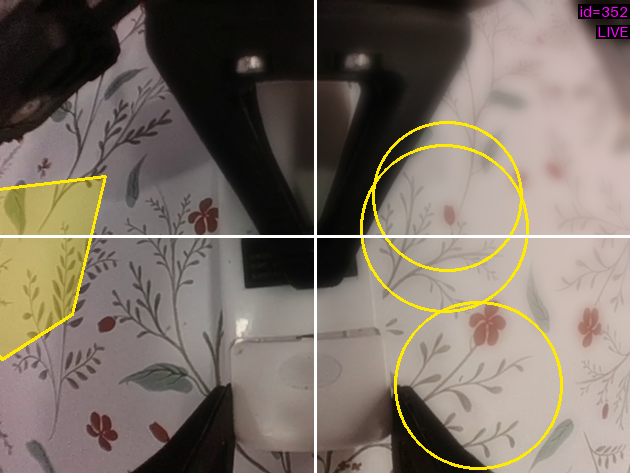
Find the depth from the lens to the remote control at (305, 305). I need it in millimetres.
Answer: 105 millimeters
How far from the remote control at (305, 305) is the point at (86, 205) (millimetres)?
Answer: 111 millimeters
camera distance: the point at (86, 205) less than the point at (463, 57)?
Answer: nope
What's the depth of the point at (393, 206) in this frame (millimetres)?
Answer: 132 millimeters
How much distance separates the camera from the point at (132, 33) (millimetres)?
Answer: 158 millimeters
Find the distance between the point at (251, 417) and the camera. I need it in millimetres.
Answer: 91 millimeters
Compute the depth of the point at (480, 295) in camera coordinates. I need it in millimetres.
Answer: 124 millimeters
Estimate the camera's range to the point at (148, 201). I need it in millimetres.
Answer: 132 millimeters
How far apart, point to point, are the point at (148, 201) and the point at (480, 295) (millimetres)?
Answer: 144 millimeters
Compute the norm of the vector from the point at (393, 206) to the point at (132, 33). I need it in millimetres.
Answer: 180 millimeters
